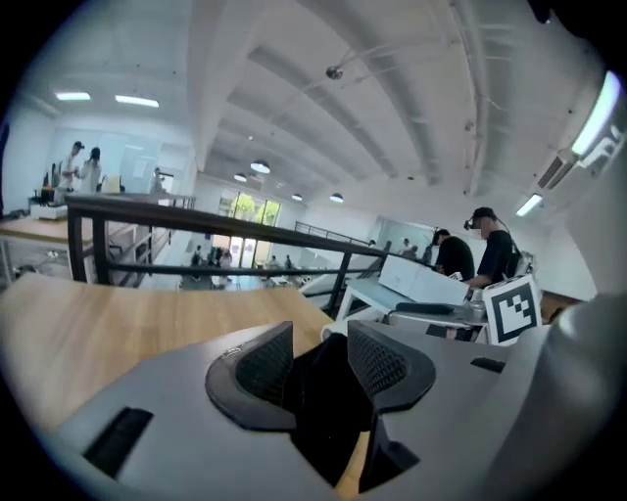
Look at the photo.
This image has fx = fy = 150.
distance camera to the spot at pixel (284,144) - 4.38 metres.
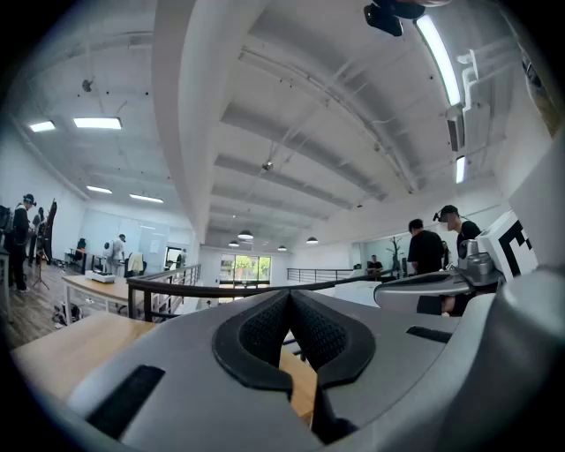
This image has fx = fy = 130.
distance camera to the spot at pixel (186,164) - 1.29 metres.
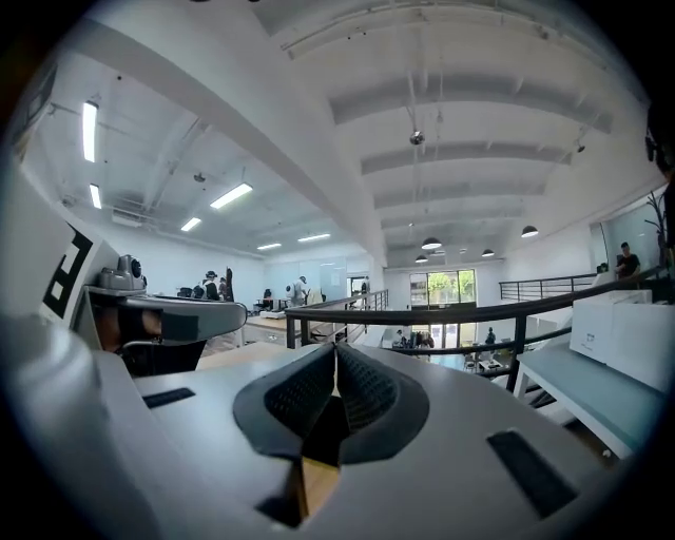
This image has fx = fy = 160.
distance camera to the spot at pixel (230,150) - 2.26 metres.
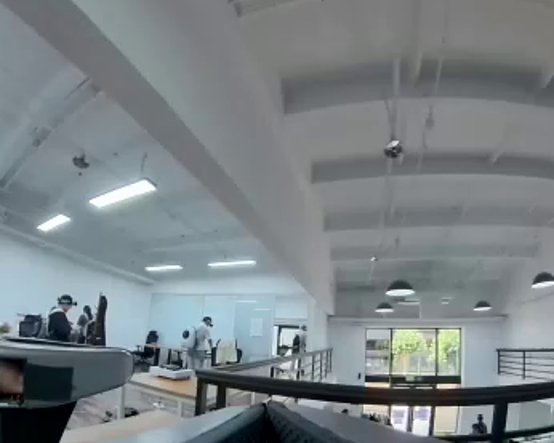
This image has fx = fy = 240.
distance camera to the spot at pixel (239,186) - 1.68 metres.
